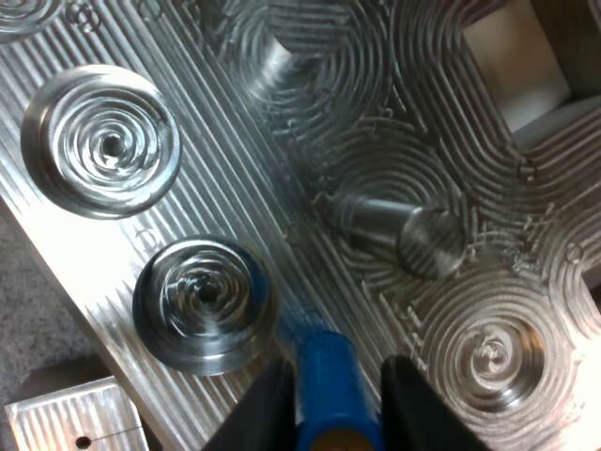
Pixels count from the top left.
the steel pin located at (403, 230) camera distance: 5.0 in
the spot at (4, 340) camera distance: 8.2 in
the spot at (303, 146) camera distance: 6.4 in
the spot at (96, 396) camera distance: 7.4 in
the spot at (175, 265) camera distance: 6.4 in
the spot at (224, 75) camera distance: 6.2 in
